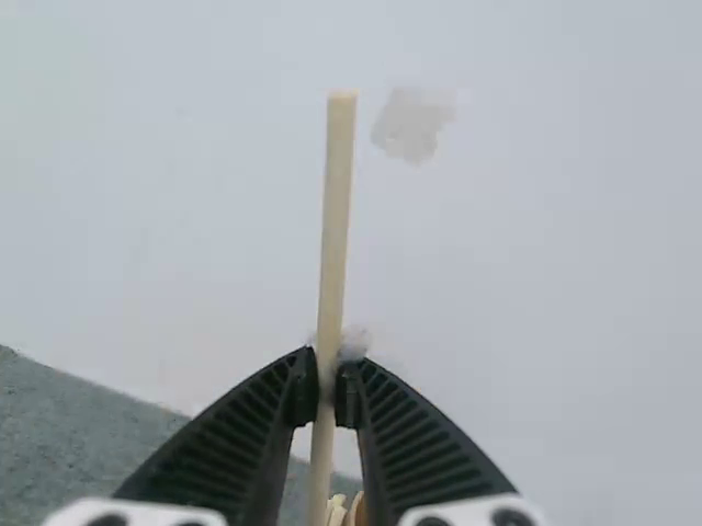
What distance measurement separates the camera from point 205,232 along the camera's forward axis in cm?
45.6

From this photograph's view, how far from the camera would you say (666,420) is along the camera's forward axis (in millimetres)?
475

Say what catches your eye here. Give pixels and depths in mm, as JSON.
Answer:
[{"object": "pale backdrop", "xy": [548, 275], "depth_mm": 446}]

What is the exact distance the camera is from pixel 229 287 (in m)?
0.468

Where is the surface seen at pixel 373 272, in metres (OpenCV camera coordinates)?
(0.010, 0.008, 0.454)

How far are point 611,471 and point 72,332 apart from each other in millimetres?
553

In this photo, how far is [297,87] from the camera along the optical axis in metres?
0.417

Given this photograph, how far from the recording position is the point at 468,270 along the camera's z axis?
0.448 metres

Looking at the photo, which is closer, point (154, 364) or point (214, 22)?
point (214, 22)

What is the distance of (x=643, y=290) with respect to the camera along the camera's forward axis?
0.444m

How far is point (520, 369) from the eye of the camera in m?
0.471

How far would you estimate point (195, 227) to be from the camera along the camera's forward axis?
455 millimetres

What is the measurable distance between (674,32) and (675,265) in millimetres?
194

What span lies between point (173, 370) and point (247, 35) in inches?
12.70

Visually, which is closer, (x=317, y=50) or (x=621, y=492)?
(x=317, y=50)

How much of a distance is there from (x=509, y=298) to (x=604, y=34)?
23.1 cm

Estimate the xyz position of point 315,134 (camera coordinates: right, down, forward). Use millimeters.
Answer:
(-41, -111, 425)
